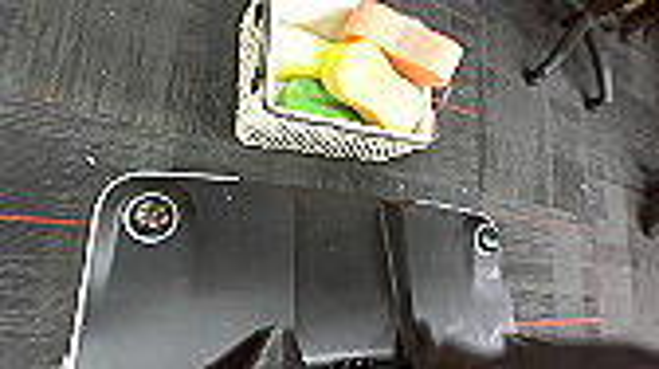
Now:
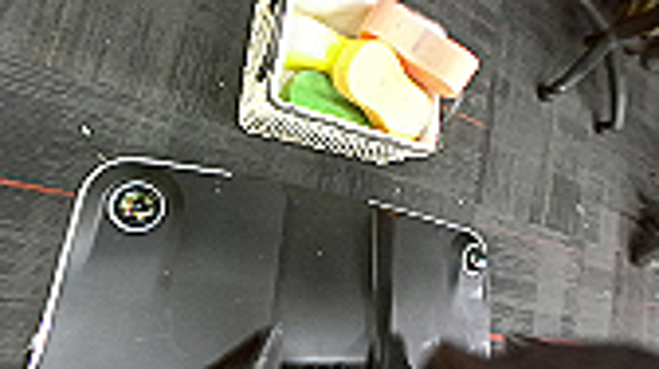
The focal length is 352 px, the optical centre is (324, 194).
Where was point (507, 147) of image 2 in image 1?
[503, 133]
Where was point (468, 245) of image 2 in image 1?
[479, 226]
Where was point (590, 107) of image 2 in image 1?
[578, 86]
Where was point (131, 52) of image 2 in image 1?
[127, 81]
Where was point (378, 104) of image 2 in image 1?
[371, 101]
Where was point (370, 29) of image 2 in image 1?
[354, 30]
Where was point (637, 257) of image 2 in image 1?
[649, 228]
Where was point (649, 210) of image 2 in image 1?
[652, 180]
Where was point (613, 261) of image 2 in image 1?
[626, 235]
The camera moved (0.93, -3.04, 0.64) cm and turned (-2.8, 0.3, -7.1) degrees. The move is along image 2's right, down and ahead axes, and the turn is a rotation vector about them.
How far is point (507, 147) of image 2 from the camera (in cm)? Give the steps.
Match in image 1: (503, 133)
Lens distortion: small
Without the rotation = (503, 133) rotated by (2.8, -0.3, 7.1) degrees = (509, 138)
Disparity in y = 138 - 147 = -9 px, too small to triangulate
Depth by eye: about 114.2 cm
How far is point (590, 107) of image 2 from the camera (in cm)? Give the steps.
Match in image 1: (578, 86)
Lens distortion: small
Without the rotation = (578, 86) rotated by (2.8, -0.3, 7.1) degrees = (591, 100)
Disparity in y = 100 - 107 = -7 px, too small to triangulate
Depth by eye: about 140.5 cm
